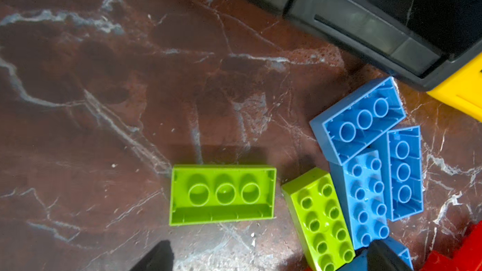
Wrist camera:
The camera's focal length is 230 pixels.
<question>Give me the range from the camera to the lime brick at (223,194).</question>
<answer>About 15.0 centimeters</answer>
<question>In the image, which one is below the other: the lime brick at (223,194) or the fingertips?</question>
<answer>The fingertips</answer>
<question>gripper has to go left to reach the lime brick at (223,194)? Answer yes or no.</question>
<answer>Yes</answer>
